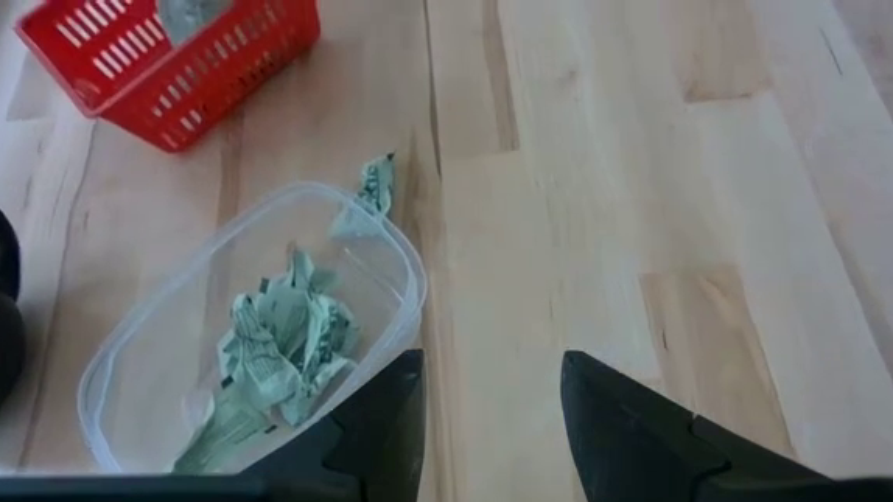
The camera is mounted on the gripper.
[request] From the fingertips, how would one move along the gripper's axes to arrive at the red basket located at column 162, row 90 in cm? Digits only. Use signs: + is right and up and forward.
[reply] -16.7, 6.2, 19.4
